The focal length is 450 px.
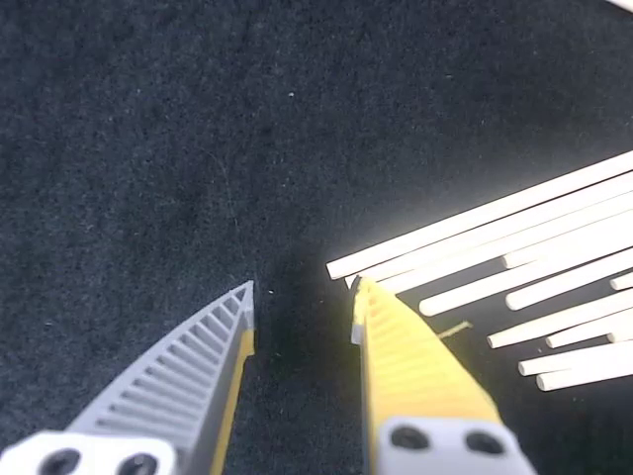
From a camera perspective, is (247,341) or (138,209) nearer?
(247,341)

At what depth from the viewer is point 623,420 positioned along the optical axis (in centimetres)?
15.1

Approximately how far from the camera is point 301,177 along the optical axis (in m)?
0.142

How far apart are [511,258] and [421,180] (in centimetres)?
3.9

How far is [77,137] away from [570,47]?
159mm

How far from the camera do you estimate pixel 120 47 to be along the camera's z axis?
0.136m

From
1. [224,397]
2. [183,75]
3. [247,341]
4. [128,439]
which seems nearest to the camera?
[128,439]

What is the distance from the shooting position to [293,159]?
0.141m

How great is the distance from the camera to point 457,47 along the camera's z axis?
0.145m

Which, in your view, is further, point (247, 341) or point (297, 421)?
point (297, 421)

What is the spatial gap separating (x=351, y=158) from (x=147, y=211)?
0.215 ft

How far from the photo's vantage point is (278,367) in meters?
0.143

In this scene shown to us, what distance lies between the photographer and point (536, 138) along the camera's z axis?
147mm

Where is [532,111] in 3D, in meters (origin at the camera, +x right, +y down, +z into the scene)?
(0.074, -0.039, 0.147)

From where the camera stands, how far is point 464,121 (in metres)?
0.145

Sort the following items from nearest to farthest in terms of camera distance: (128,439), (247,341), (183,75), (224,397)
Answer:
1. (128,439)
2. (224,397)
3. (247,341)
4. (183,75)

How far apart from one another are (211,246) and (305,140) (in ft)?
0.146

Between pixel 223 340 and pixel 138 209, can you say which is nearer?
pixel 223 340

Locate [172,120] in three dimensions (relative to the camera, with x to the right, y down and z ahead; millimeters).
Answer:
(-41, -34, 138)

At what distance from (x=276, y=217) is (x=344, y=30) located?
62mm

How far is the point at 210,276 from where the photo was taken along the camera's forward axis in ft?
0.462

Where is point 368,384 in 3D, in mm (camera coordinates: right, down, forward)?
(14, 33, 97)

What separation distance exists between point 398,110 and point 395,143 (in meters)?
0.011
